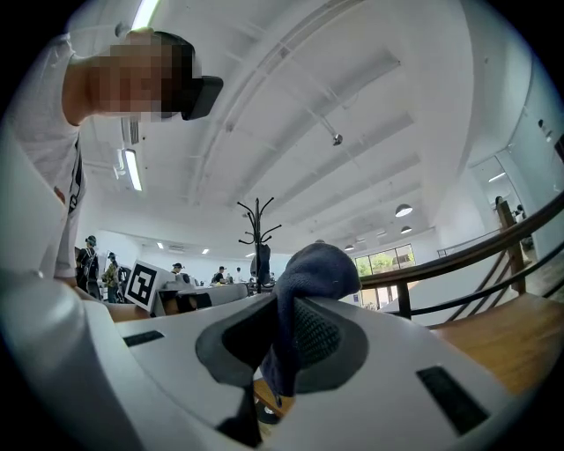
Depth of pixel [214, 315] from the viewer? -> Close to 2.6 inches.
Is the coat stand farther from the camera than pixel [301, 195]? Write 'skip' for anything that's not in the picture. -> Nope
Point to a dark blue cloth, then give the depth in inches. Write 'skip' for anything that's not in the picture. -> [319, 264], 4.2 inches
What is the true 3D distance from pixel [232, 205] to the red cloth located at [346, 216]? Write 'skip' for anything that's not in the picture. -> skip
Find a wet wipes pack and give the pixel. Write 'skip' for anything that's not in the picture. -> skip
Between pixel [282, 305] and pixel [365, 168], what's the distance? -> It's about 198.4 inches.
